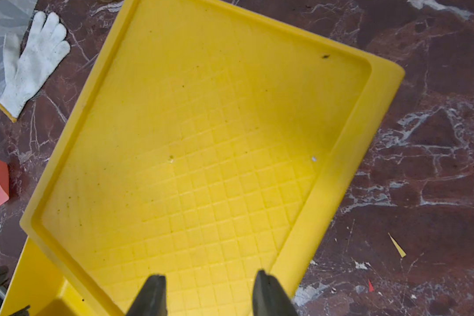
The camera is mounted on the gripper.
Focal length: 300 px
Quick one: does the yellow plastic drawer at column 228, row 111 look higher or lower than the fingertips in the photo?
Higher.
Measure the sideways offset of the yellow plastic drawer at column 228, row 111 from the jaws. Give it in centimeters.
Right 1.1 cm.
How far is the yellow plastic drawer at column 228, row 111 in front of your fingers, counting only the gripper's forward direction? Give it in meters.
Roughly 0.097 m.
